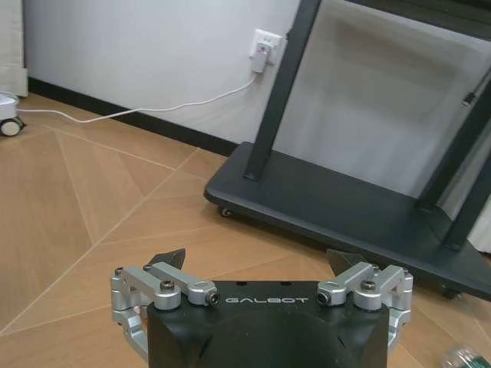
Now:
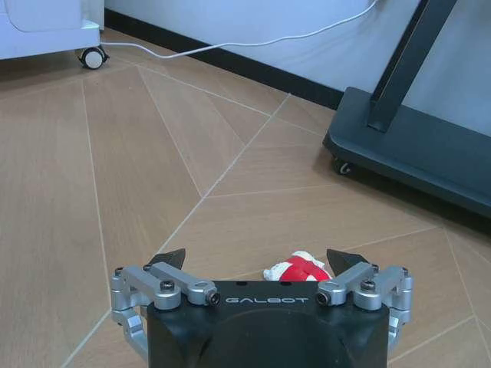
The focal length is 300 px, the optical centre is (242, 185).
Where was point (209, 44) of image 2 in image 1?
[128, 109]
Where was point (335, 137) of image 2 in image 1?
[212, 189]
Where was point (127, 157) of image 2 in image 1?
[30, 215]
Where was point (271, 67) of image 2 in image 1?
[181, 126]
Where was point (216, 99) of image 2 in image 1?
[127, 157]
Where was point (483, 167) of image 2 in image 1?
[334, 203]
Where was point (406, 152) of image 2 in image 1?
[270, 196]
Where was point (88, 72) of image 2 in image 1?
[5, 139]
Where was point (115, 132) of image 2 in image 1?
[22, 193]
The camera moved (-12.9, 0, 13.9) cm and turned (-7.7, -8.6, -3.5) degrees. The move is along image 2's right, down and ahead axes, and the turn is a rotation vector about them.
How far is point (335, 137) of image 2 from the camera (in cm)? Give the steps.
Match in image 1: (212, 189)
Lens distortion: small
With the camera's turn undone = (212, 189) rotated by (7.7, 8.6, 3.5) degrees = (258, 148)
Disparity in x = 258 - 335 = -77 px
Pixels from centre = 258 - 242 = 16 px
Depth = (focal length × move right - pixels from centre × move ahead) / disparity = (300 × (-12.9) - 16 × 13.9) / (-77) = (-3870 - 222.4) / (-77) = -4092.4 / (-77) = 53.1 cm
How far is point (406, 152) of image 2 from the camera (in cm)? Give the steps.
Match in image 1: (270, 196)
Lens distortion: small
With the camera's turn undone = (270, 196) rotated by (7.7, 8.6, 3.5) degrees = (317, 158)
Disparity in x = 317 - 406 = -89 px
Pixels from centre = 317 - 242 = 75 px
Depth = (focal length × move right - pixels from centre × move ahead) / disparity = (300 × (-12.9) - 75 × 13.9) / (-89) = (-3870 - 1042.5) / (-89) = -4912.5 / (-89) = 55.2 cm
